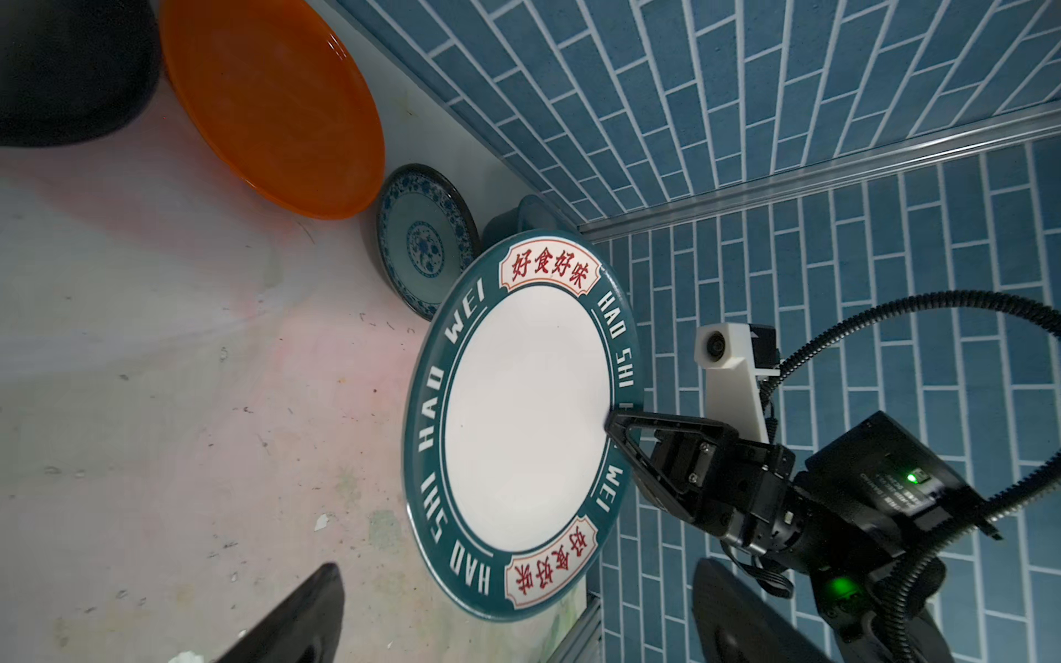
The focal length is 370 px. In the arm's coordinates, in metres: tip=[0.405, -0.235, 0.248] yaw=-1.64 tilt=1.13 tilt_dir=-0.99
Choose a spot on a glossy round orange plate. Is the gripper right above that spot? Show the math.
Glossy round orange plate: pixel (269, 104)
Going straight down, the gripper lands at: (159, 488)
Error right in the picture: about 0.037 m
Error up in the picture: about 0.244 m
Picture right, in the arm's axes = (cos(yaw), sin(yaw)) = (cos(-1.64), sin(-1.64)) = (-0.069, -0.998)
Picture up, in the arm's axes = (-sin(yaw), cos(yaw)) = (0.998, -0.069)
Move = error right * picture right + error up * picture up = 0.037 * (-0.069, -0.998) + 0.244 * (0.998, -0.069) = (0.241, -0.054) m
Goal = tip + move = (0.405, -0.235) + (0.241, -0.054) = (0.646, -0.289) m
Length of the move = sqrt(0.241^2 + (-0.054)^2) = 0.247 m
Lined up (within 0.02 m)? 0.247 >= 0.02, so no
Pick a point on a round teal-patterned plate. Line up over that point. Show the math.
Round teal-patterned plate: pixel (427, 241)
Going straight down, the gripper lands at: (159, 488)
Error right in the picture: about 0.192 m
Error up in the picture: about 0.206 m
Picture right, in the arm's axes = (cos(yaw), sin(yaw)) = (cos(-1.64), sin(-1.64)) = (-0.069, -0.998)
Picture up, in the arm's axes = (-sin(yaw), cos(yaw)) = (0.998, -0.069)
Move = error right * picture right + error up * picture up = 0.192 * (-0.069, -0.998) + 0.206 * (0.998, -0.069) = (0.192, -0.206) m
Goal = tip + move = (0.405, -0.235) + (0.192, -0.206) = (0.597, -0.441) m
Length of the move = sqrt(0.192^2 + (-0.206)^2) = 0.282 m
Already lined up (within 0.02 m)? 0.282 >= 0.02, so no
